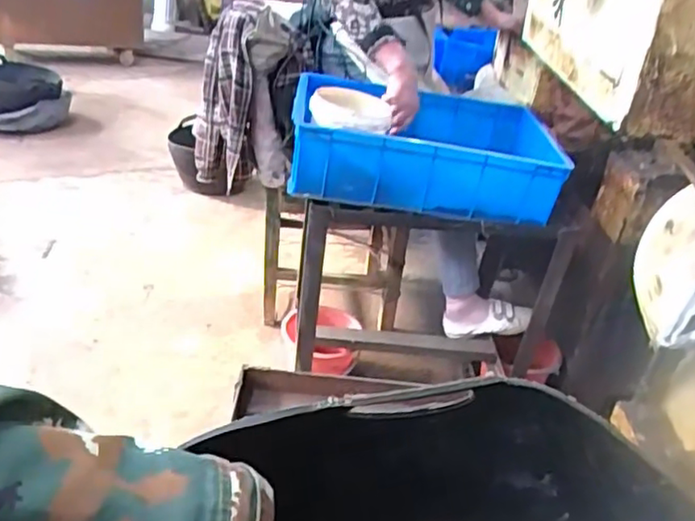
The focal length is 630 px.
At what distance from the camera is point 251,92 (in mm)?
1530

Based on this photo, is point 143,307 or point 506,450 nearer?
point 506,450

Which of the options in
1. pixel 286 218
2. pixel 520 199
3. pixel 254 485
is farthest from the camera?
pixel 286 218

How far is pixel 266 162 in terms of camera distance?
164.8cm

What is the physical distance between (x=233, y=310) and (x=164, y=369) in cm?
28.0

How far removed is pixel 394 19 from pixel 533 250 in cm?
77.7

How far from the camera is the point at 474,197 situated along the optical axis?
121.4 cm

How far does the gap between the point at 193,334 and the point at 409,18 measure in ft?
3.529

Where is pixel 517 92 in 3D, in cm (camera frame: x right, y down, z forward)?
(42.2, -41.8, 157.6)

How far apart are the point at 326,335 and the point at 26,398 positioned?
1.370 m

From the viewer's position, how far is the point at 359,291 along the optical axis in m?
2.005

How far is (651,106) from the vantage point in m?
0.346

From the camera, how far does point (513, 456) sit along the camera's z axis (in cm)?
50.9

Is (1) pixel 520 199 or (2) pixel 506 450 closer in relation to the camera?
(2) pixel 506 450

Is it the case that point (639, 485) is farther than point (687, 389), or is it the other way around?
point (687, 389)

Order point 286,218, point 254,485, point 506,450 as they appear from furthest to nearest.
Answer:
point 286,218 > point 506,450 > point 254,485

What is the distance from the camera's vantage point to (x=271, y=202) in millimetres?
1751

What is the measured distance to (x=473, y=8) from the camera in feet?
5.781

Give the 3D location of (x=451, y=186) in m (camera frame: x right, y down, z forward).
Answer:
(0.199, -0.140, 1.205)

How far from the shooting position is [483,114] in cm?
143.8

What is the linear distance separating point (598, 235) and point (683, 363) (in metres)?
1.002

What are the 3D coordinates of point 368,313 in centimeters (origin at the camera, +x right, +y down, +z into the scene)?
(6.7, 17.1, 205.5)

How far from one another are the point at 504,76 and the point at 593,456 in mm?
1310
